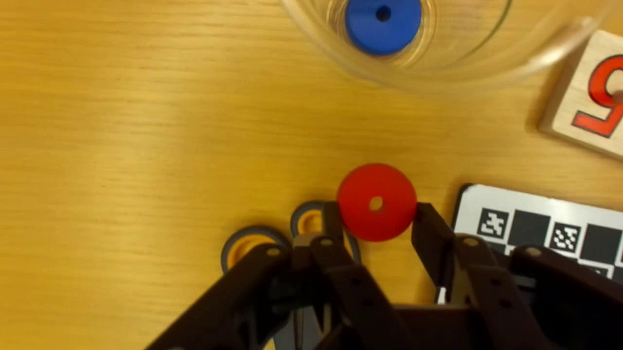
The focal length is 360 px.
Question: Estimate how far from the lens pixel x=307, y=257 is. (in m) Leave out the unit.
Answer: 0.124

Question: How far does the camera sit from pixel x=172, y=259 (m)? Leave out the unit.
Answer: 0.206

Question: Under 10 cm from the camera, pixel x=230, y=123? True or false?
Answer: False.

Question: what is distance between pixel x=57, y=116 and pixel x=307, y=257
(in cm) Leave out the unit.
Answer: 16.7

